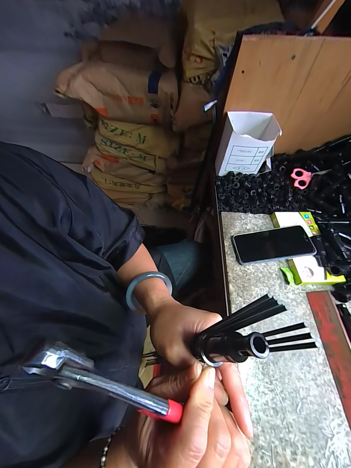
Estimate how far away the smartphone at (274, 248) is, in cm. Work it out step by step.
Edges: (234, 250), (311, 239)
Physical size parallel to the image plane ≈ 17.0 cm
Size in pixels = √((311 - 234)² + (250 - 239)²) = 78 px
Focal length ≈ 180 px
Distance = focal length × physical size / size in pixels = 180 × 17.0 / 78 = 39.2 cm
